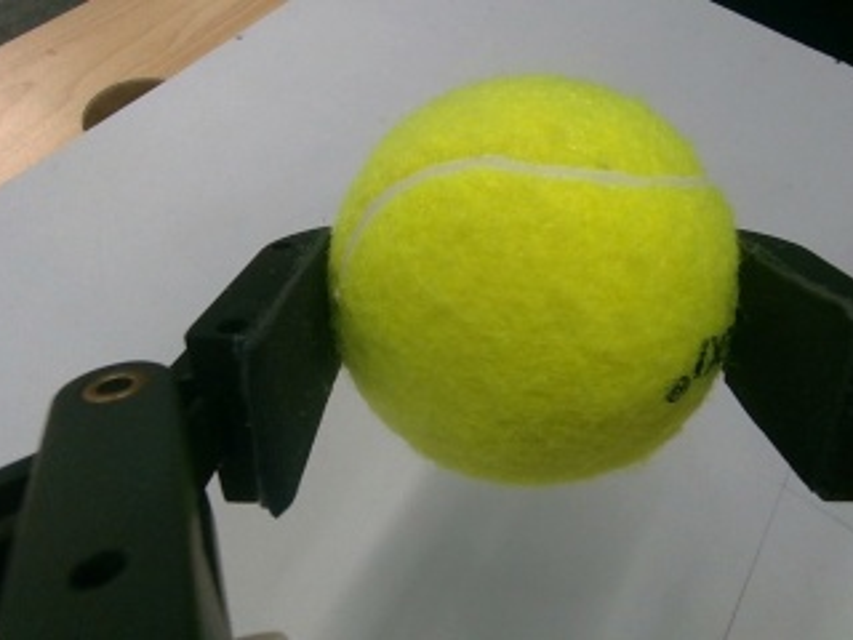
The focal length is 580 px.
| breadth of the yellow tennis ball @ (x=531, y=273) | 6.7 centimeters |
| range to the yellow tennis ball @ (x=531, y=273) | 8.1 centimeters |
